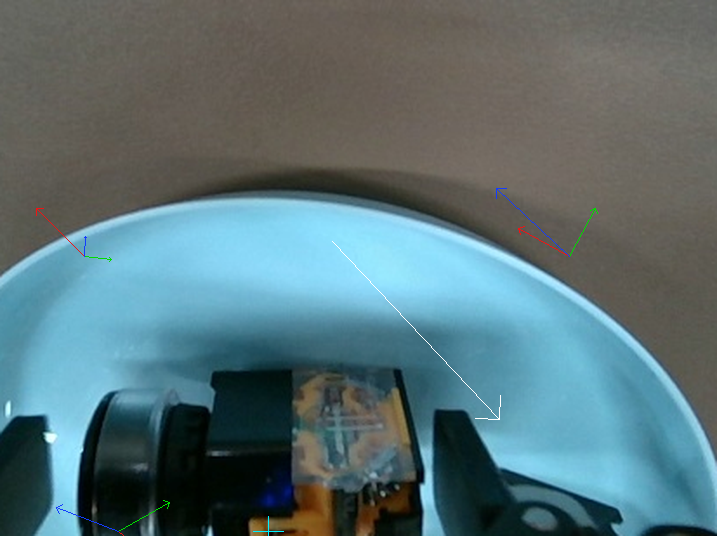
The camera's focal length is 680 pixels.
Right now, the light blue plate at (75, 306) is 5 cm from the gripper tips.
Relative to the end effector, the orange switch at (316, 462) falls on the right.
